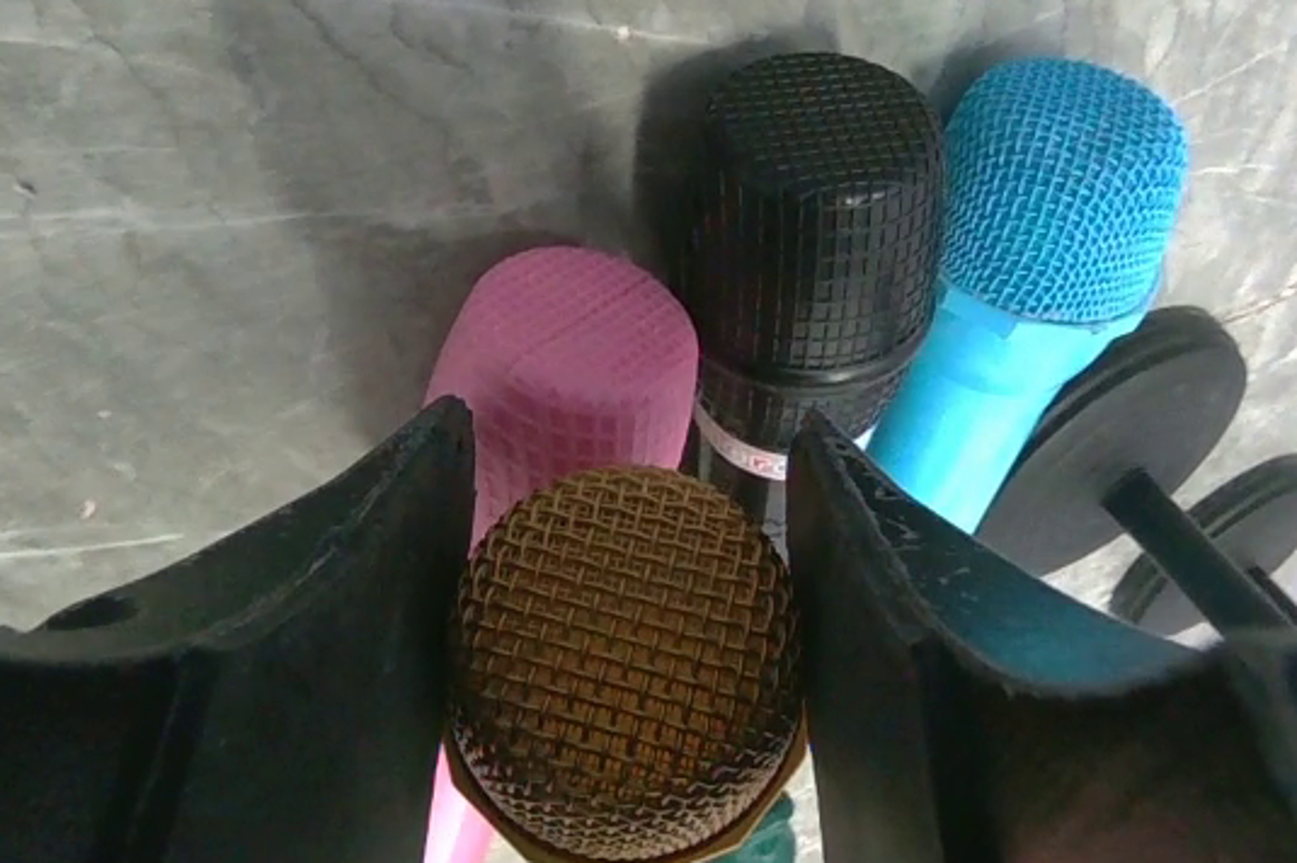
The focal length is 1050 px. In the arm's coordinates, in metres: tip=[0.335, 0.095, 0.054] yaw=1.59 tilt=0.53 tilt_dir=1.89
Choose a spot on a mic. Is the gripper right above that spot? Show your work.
Mic: at (1065, 136)
Spot straight below the gripper: (622, 400)
Error right in the image ~ 0.084 m
Error up in the image ~ 0.017 m
Image right, in the arm's axes = (cos(yaw), sin(yaw)) = (cos(1.59), sin(1.59)) = (-0.019, 1.000)
Image up, in the arm's axes = (-sin(yaw), cos(yaw)) = (-1.000, -0.019)
Move = error right * image right + error up * image up = 0.084 * (-0.019, 1.000) + 0.017 * (-1.000, -0.019) = (-0.019, 0.084) m
Target = tip + move = (0.335, 0.095) + (-0.019, 0.084) = (0.316, 0.179) m
Length of the move = sqrt((-0.019)**2 + 0.084**2) = 0.086 m
Lined up (within 0.02 m)? 0.086 >= 0.02, so no
